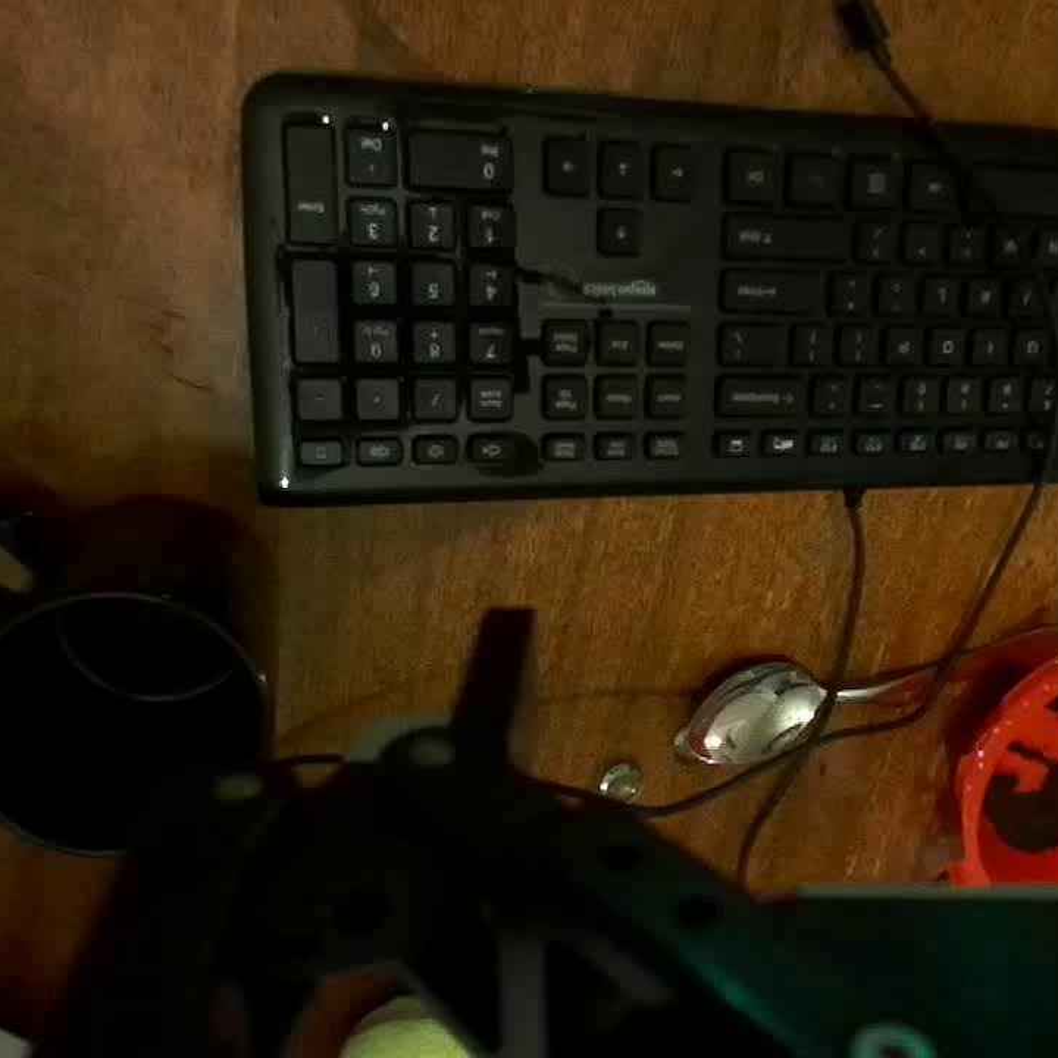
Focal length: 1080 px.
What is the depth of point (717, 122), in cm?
37.5
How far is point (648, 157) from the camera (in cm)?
37.1
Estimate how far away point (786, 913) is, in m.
0.083
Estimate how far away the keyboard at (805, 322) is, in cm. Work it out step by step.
True size ≈ 13.6 cm
Endpoints: (805, 113), (805, 488)
Apparent size = 488 − 113 = 375 px
Depth = focal length × true size ÷ apparent size = 1080 × 13.6 ÷ 375 = 39.2 cm
